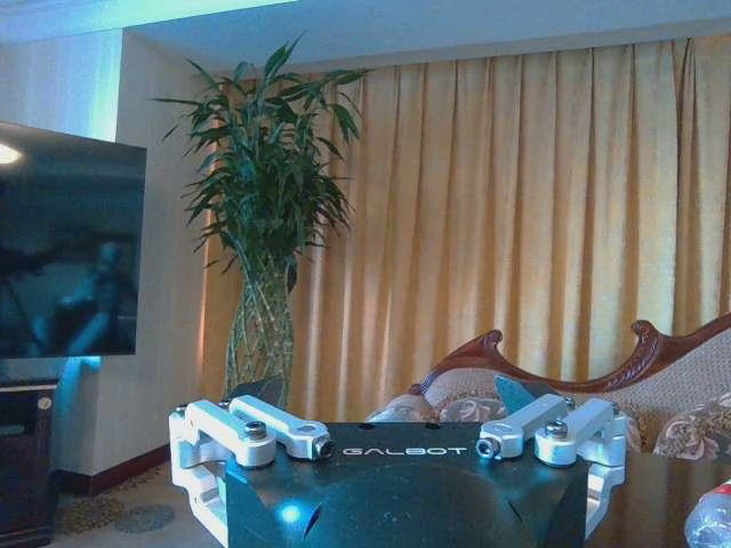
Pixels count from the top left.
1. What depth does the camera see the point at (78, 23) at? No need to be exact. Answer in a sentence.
Along the camera's viewing axis, the point at (78, 23) is 2.3 m out.
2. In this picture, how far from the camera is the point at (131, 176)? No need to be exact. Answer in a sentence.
From the look of it, the point at (131, 176) is 2.0 m from the camera.
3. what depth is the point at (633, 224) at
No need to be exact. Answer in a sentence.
The picture puts the point at (633, 224) at a depth of 2.2 m.
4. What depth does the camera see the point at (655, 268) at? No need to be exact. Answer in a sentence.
Measured from the camera, the point at (655, 268) is 2.2 m away.
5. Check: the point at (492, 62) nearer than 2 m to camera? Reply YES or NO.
NO.
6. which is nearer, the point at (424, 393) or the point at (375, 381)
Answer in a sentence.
For the point at (424, 393) versus the point at (375, 381), closer to the camera is the point at (424, 393).
